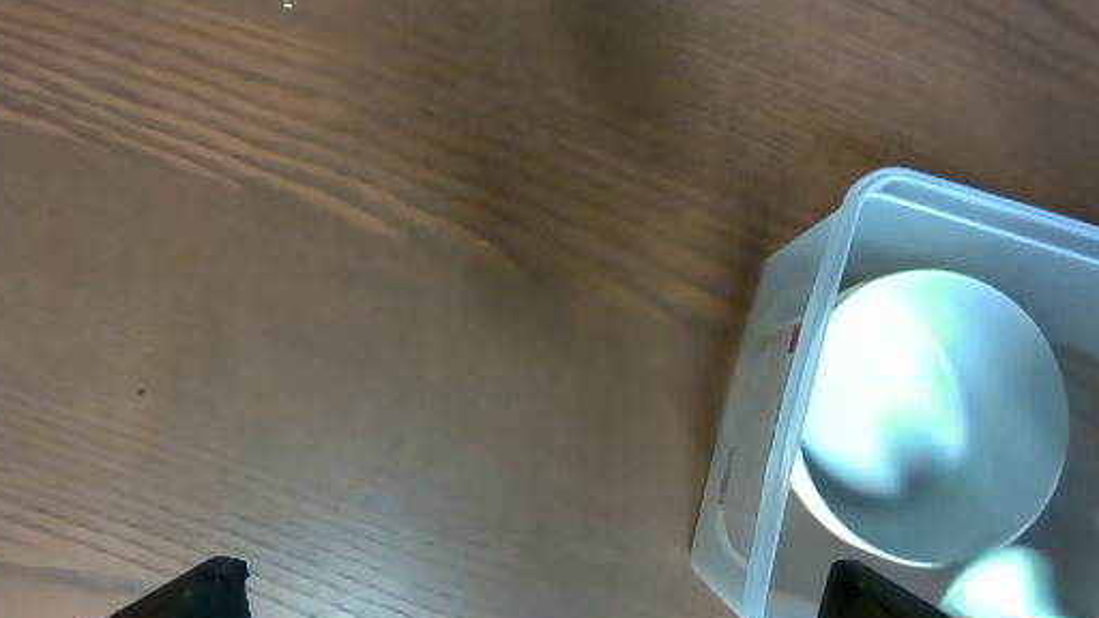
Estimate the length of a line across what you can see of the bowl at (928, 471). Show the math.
True span ≈ 11.8 cm
Opposite edges: (904, 562), (973, 279)
Apparent span = √((973 − 904)² + (562 − 279)²) = 291 px
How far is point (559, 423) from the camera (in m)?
0.33
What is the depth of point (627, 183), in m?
0.34
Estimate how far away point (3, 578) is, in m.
0.30
